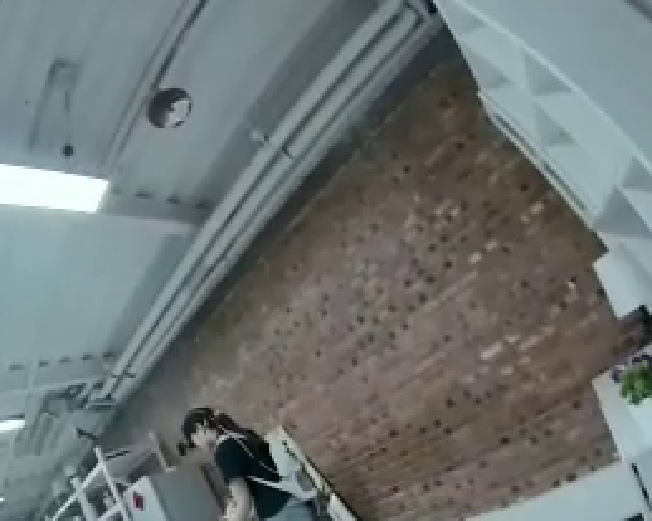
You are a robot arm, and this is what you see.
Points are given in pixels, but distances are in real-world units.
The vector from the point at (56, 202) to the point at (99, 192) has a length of 0.20 meters.
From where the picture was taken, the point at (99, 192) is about 1.60 meters away.
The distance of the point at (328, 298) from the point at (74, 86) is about 1.74 meters.
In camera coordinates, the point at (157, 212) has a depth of 2.24 meters.
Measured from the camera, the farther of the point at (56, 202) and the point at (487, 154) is the point at (487, 154).
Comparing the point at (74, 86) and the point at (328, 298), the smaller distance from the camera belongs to the point at (74, 86).
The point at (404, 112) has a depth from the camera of 2.20 meters.
